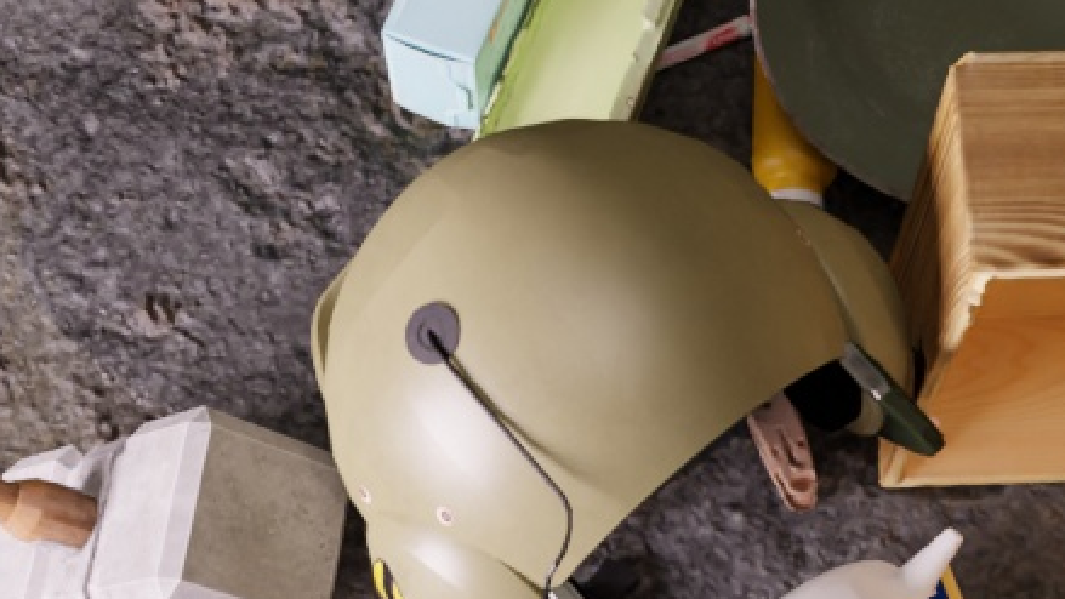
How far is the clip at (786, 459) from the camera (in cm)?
106.7
